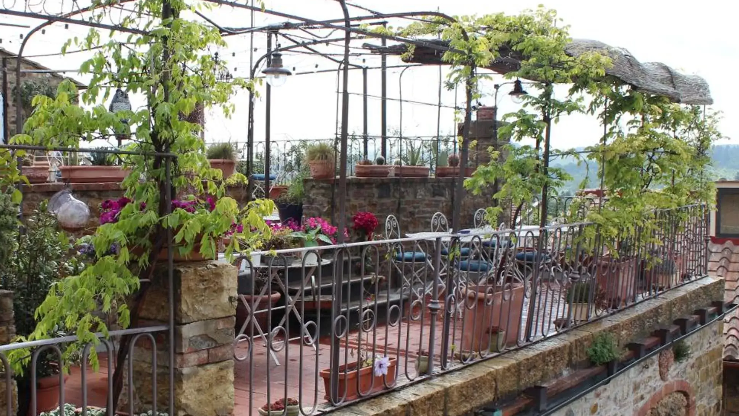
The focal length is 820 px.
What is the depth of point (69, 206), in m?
5.297
